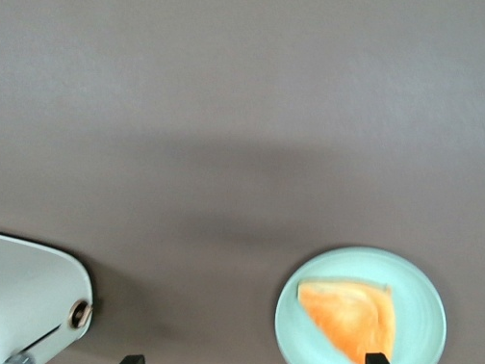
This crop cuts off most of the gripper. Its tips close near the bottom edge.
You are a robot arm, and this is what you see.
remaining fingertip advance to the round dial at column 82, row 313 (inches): 12.4
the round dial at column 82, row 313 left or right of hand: left
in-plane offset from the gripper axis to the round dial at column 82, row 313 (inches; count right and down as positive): (-10.0, 4.1)
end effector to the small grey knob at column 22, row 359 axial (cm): 20.9
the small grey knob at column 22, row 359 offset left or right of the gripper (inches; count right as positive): -10.2
